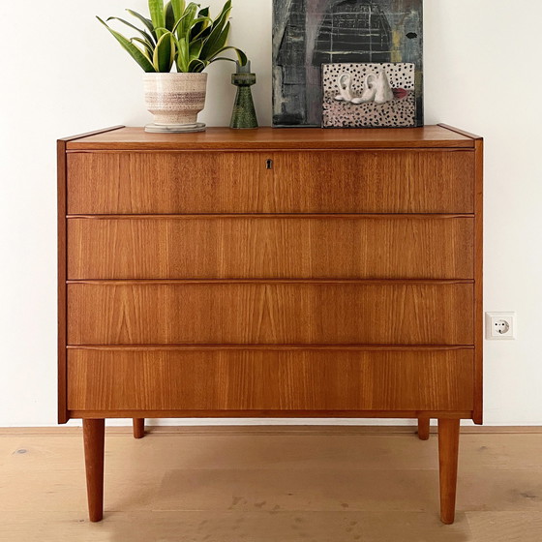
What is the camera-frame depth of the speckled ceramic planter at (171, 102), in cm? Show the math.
Opposite edges: (144, 99), (205, 99)
Actual span across the view ≈ 15.9 cm
Span in the image = 205 - 144 = 61 px
Focal length ≈ 800 px
Distance from the camera = focal length · actual span / span in the image = 800 · 15.9 / 61 = 208.5 cm
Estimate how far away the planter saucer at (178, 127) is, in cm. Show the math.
Opposite edges: (144, 128), (206, 127)
Actual span across the view ≈ 16.0 cm
Span in the image = √((206 - 144)² + (128 - 127)²) = 62 px
Distance from the camera = focal length · actual span / span in the image = 800 · 16.0 / 62 = 206.5 cm
